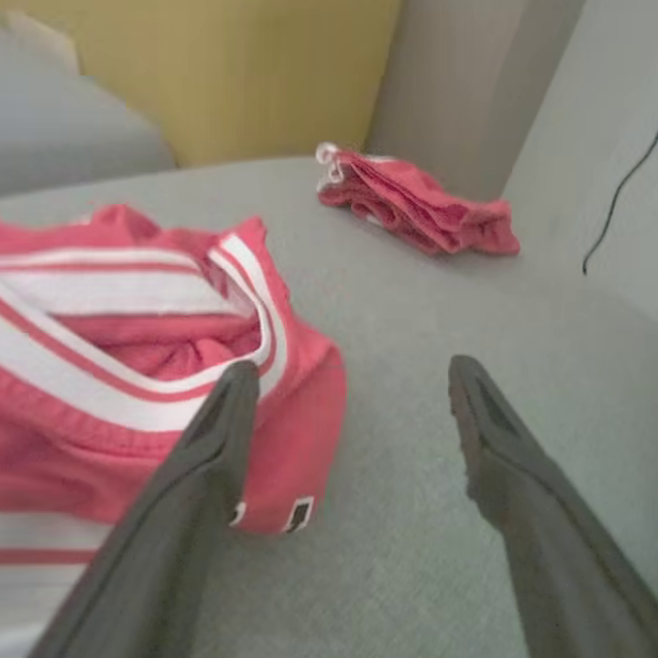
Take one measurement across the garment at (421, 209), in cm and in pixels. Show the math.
Actual size ≈ 20.4 cm
Edges: (328, 172), (520, 249)
Size in the image = √((520 − 328)² + (249 − 172)²) = 207 px
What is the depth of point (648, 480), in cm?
30.2
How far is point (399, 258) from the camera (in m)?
0.410
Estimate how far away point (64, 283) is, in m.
0.145
